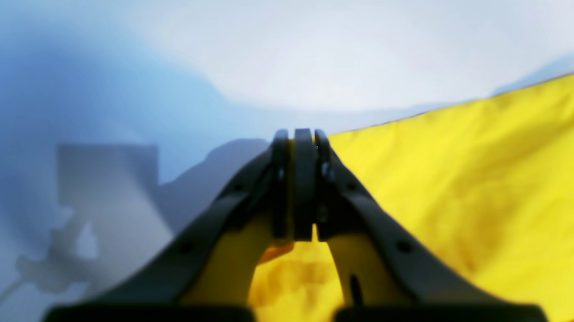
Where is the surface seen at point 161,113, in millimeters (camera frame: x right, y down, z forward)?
(-69, -26, 146)

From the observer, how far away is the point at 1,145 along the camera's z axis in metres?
0.144

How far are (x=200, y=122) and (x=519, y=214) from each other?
0.700 ft

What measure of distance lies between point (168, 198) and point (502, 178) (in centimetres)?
21.0

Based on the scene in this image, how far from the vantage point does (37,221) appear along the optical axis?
0.491ft

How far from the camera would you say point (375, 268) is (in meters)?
0.064

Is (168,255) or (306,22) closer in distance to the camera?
(168,255)

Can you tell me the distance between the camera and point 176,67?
14.4cm

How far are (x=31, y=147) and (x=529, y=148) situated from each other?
0.298 meters

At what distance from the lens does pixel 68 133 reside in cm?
14.5

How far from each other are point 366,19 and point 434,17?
0.138 ft

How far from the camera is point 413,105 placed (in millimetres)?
153

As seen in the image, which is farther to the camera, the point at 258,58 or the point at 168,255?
the point at 258,58

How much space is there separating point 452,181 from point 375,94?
0.077m

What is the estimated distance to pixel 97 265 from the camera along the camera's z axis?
155 mm

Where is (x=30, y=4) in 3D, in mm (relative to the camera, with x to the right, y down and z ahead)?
(-131, -80, 136)

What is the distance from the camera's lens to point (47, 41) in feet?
0.455

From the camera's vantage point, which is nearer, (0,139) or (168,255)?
(168,255)

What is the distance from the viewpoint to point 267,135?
0.150m

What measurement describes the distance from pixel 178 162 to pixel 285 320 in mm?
121

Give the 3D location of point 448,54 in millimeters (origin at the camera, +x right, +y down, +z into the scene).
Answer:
(97, -64, 152)
